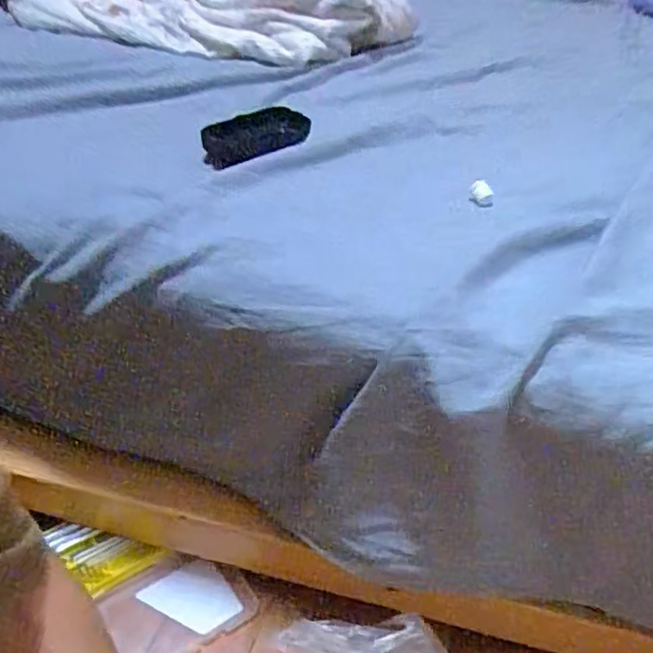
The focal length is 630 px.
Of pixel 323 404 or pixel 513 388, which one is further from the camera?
pixel 323 404

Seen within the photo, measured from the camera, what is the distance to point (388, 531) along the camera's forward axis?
0.524m

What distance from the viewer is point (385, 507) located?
0.517 metres

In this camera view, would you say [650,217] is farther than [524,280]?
Yes

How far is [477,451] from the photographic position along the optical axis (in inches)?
18.24

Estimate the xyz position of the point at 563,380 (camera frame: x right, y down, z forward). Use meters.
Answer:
(0.165, 0.037, 0.435)

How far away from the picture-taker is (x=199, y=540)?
643 mm

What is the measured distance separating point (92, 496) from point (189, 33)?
0.585 meters

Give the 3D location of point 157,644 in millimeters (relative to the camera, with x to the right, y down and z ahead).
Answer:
(-166, 311, 613)

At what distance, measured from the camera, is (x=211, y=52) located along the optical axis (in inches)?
31.60

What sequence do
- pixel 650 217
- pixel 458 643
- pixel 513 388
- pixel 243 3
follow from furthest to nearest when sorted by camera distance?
pixel 243 3 > pixel 458 643 > pixel 650 217 > pixel 513 388

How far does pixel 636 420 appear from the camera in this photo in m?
0.424

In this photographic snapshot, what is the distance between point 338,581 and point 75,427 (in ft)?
0.988

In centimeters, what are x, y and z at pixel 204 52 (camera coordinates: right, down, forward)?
(-15.6, -35.1, 80.1)

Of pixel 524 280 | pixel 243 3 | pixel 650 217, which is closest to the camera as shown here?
pixel 524 280

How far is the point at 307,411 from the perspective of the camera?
507 mm

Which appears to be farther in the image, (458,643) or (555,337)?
(458,643)

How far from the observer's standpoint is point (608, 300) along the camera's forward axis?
1.544ft

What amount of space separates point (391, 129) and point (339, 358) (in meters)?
0.315

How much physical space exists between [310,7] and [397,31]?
129mm

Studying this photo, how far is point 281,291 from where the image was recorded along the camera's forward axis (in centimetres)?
49.7

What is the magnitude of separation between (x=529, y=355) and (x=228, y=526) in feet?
1.133

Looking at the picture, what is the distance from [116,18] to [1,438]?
1.760 feet
